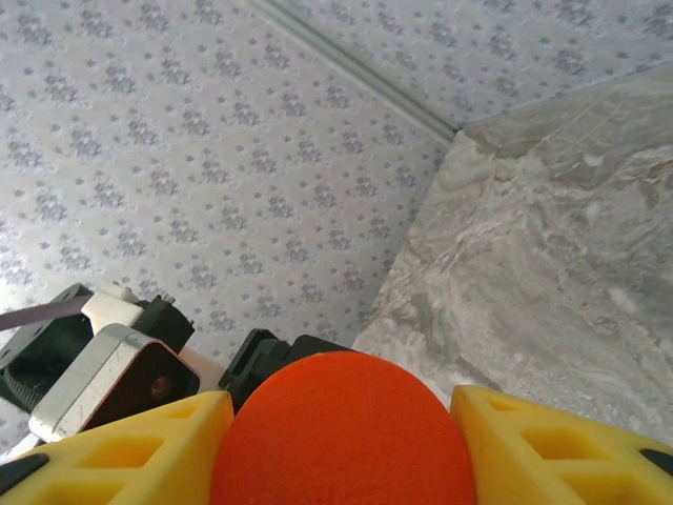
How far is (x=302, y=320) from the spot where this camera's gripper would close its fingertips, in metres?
0.707

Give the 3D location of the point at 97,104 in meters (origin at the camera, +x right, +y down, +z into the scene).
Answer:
(-0.385, -0.237, 0.650)

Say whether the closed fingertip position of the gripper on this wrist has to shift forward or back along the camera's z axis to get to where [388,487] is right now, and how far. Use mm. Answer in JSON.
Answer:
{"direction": "back", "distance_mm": 21}

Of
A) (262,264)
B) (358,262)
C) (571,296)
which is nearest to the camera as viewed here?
(571,296)

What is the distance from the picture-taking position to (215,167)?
0.714 meters

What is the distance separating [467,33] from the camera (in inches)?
21.94

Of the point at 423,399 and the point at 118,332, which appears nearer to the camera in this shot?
the point at 423,399

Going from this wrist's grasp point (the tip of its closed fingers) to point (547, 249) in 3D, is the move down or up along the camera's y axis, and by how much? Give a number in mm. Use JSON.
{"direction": "up", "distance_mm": 39}

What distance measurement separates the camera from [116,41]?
0.649m

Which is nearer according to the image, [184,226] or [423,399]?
[423,399]

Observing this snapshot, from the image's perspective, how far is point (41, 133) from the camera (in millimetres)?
630

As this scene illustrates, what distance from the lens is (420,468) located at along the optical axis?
0.074 m

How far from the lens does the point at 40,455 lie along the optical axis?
0.064 meters

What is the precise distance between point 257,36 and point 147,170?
30.0cm

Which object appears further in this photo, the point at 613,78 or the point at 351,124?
the point at 351,124

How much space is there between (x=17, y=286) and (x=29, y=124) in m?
0.252

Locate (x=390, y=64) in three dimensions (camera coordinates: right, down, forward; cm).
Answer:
(9.4, -33.5, 72.8)

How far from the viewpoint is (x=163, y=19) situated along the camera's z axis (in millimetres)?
666

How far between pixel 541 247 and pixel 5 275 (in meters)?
0.767

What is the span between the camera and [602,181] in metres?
0.433

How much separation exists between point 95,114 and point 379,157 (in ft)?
1.621

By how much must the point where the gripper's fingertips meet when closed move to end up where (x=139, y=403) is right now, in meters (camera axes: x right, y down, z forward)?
(-0.070, 0.017, 0.048)

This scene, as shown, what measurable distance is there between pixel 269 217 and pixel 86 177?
0.988 ft

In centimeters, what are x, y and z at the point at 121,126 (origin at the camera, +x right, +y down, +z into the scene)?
(-35.2, -20.5, 66.3)

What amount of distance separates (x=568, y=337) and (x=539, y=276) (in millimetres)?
83

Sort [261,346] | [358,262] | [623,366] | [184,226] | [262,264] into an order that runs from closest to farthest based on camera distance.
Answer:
[261,346]
[623,366]
[184,226]
[262,264]
[358,262]

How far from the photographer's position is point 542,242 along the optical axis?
46.7cm
